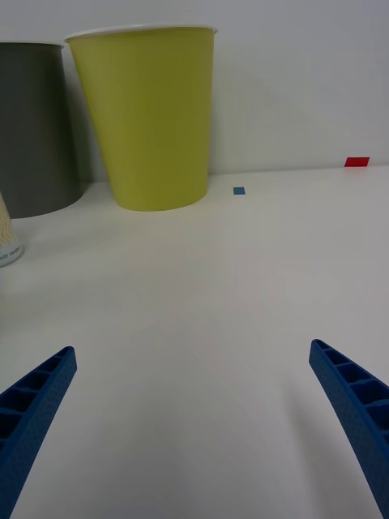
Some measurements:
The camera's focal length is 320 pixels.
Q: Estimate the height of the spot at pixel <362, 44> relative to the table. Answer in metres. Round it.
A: 0.20
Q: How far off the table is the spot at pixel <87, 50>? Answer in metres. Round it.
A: 0.21
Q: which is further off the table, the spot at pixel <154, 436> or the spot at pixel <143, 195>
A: spot at pixel <143, 195>
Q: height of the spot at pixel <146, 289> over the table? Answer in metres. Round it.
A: 0.00
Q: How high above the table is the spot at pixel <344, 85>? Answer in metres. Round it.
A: 0.14
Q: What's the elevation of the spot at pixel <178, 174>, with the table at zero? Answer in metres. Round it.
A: 0.05
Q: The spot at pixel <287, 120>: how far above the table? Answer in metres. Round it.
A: 0.09
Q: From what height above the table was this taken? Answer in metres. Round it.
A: 0.18
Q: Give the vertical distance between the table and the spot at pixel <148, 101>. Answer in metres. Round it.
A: 0.15
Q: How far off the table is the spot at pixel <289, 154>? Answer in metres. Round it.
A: 0.03
